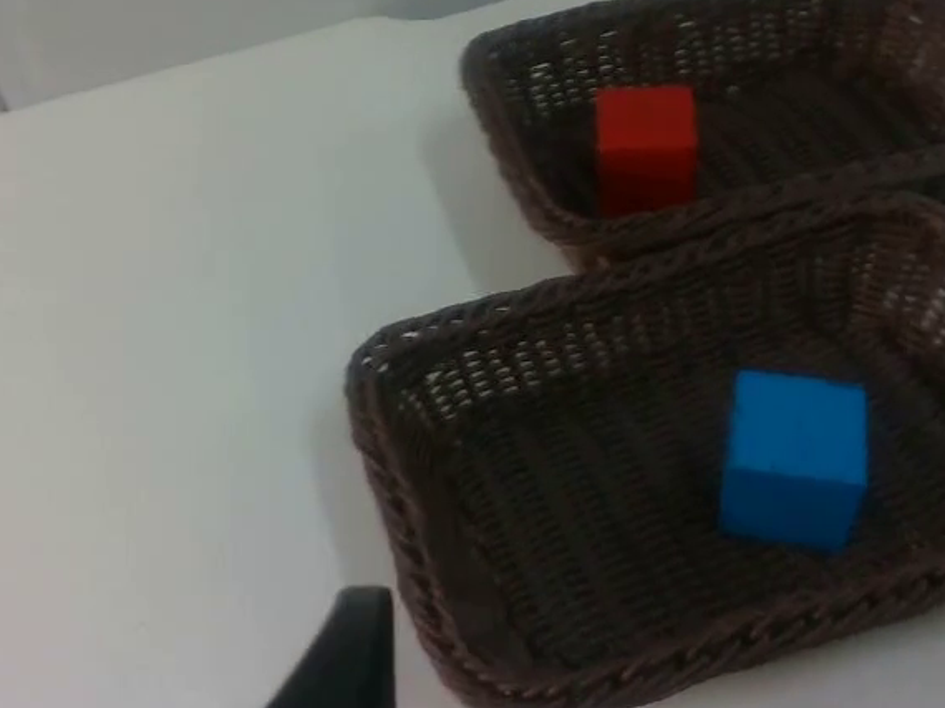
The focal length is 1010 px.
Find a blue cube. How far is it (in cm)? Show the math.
Pixel: (796, 473)
Edges: (787, 542), (808, 378)
Span in pixels = √((808 - 787)² + (542 - 378)²) = 165 px
True span ≈ 6.9 cm
Depth = focal length × true span / span in pixels = 1010 × 6.9 / 165 = 42.2 cm
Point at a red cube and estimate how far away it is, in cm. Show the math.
Pixel: (649, 133)
Edges: (597, 152), (696, 149)
Span in pixels = √((696 - 597)² + (152 - 149)²) = 99 px
True span ≈ 4.9 cm
Depth = focal length × true span / span in pixels = 1010 × 4.9 / 99 = 50.0 cm
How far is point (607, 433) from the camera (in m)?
0.474
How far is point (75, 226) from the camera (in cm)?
62.5
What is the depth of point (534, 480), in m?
0.461
